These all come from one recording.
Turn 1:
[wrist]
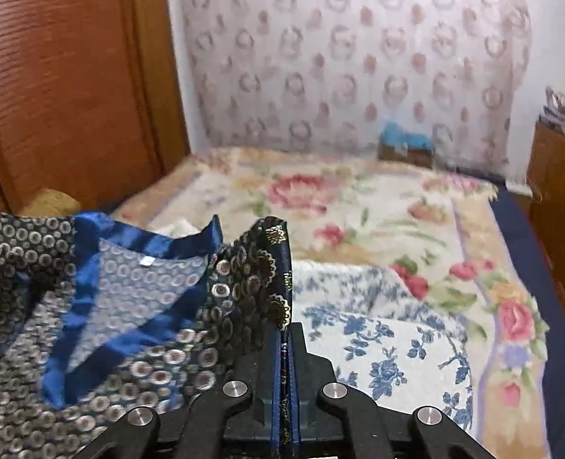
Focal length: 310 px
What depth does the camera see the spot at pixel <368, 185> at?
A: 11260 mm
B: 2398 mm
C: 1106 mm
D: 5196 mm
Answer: C
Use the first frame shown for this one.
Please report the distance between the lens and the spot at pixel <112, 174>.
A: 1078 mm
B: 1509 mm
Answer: A
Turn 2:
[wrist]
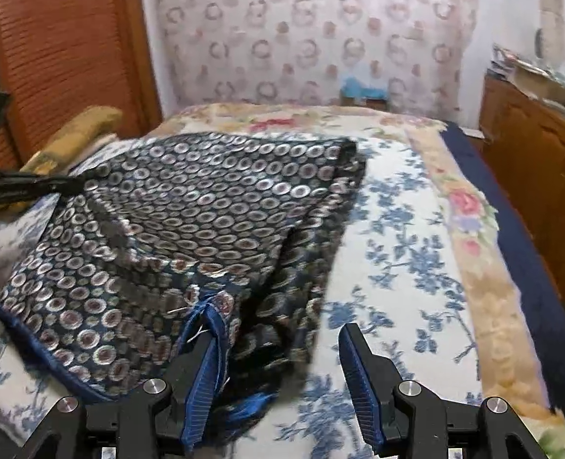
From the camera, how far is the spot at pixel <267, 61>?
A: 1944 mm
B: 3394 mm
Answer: A
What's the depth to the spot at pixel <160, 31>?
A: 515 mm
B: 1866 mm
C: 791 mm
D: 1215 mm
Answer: B
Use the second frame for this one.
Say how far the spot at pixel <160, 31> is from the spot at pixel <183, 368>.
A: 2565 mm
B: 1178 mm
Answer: A
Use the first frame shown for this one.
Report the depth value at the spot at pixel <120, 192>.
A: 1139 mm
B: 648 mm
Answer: A
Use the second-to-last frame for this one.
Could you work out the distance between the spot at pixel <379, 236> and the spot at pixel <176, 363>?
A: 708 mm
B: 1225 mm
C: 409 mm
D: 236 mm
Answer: A
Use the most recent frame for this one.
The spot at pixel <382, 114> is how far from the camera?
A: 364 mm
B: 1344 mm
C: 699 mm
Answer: B
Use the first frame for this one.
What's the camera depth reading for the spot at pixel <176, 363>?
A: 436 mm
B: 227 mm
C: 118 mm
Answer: B
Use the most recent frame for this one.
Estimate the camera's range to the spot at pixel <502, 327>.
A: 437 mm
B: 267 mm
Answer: A
